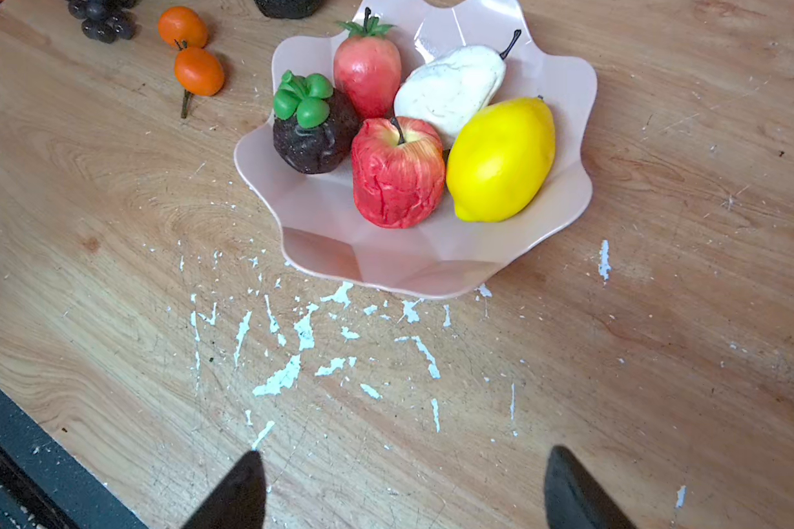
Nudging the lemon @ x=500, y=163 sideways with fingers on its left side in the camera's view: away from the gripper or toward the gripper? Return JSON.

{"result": "away from the gripper"}

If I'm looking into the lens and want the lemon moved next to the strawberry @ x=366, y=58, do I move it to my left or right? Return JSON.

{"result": "right"}

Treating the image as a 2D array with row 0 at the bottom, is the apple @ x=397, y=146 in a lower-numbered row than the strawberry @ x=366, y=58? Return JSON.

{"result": "yes"}

